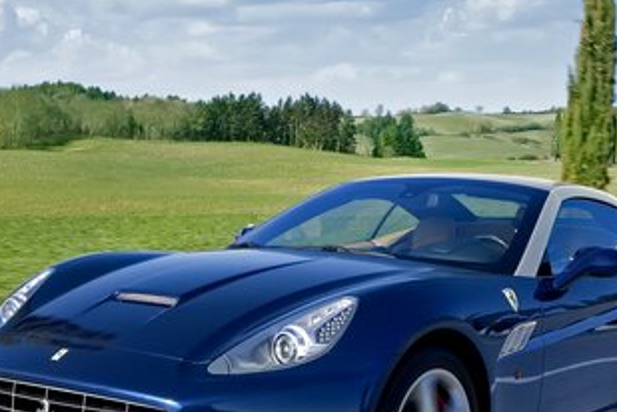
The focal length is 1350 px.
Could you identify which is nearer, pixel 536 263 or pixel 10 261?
pixel 536 263

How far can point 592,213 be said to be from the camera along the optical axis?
21.8 feet

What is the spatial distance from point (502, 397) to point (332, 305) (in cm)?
93

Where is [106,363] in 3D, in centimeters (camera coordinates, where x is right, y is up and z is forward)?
(-68, -53, 456)

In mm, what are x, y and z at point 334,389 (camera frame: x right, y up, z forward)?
(88, -617, 4531)

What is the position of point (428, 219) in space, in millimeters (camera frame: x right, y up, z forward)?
(544, -59, 6101)

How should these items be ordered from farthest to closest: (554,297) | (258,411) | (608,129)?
(608,129) > (554,297) > (258,411)

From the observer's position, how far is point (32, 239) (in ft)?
124

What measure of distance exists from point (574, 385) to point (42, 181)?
241 ft

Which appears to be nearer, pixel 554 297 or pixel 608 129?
pixel 554 297

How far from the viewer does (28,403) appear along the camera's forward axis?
4638mm

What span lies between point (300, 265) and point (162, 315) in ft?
2.61

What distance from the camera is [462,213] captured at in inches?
242

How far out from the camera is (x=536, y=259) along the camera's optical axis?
19.2ft

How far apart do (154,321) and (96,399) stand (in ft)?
1.45

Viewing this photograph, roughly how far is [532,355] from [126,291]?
5.47 ft

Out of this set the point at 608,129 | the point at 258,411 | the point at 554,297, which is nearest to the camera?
the point at 258,411

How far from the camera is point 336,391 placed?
4.53m

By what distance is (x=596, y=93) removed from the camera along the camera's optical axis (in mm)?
24613

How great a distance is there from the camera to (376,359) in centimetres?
466

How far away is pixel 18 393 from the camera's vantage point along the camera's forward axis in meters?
4.67

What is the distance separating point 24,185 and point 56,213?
62.4ft

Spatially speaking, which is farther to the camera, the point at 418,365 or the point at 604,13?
the point at 604,13
